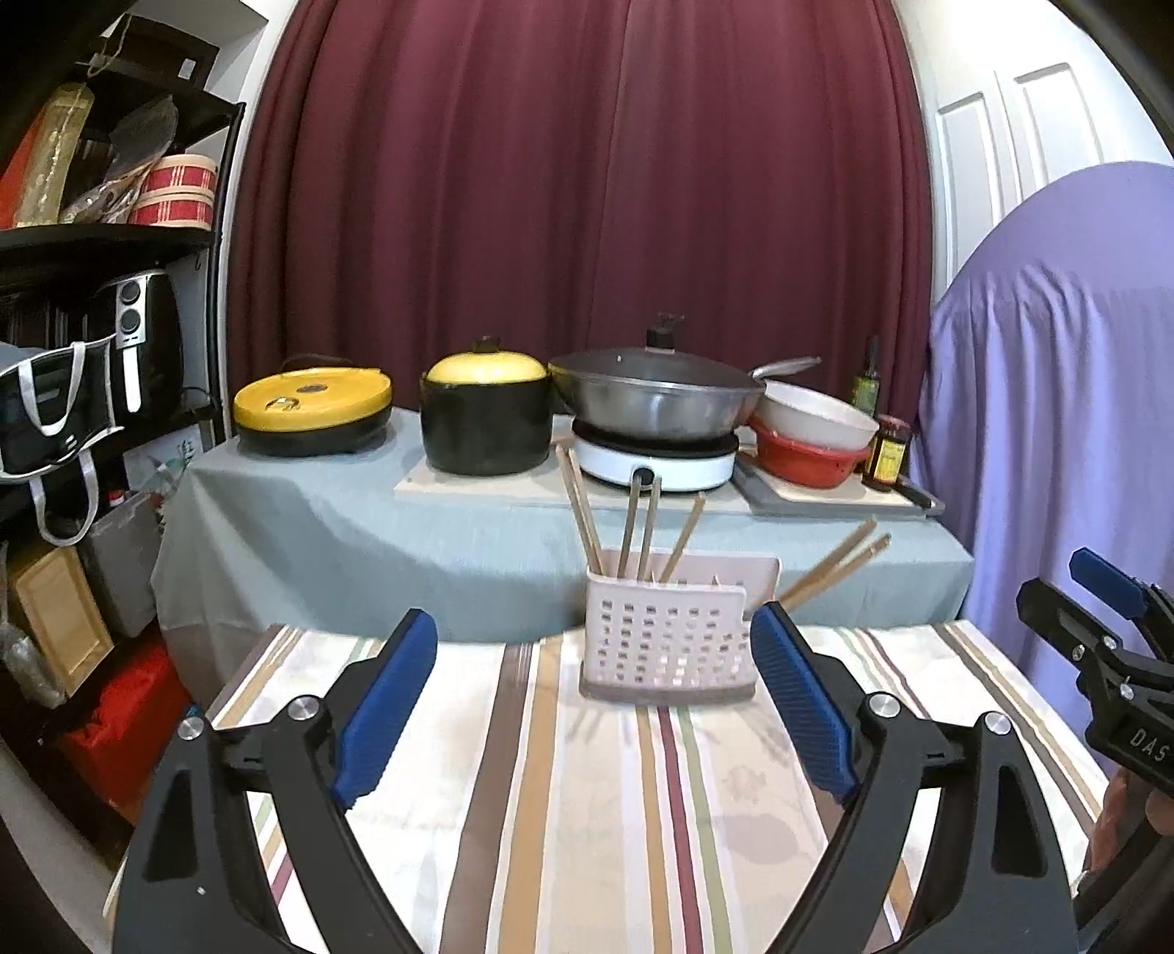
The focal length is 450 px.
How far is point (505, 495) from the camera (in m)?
0.614
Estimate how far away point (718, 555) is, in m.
0.423
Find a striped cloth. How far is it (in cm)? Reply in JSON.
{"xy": [532, 816], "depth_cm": 28.5}
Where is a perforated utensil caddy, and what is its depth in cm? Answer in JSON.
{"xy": [662, 643], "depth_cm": 38.8}
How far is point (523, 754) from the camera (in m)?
0.347
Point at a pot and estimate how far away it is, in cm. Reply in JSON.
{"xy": [486, 415], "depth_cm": 61.3}
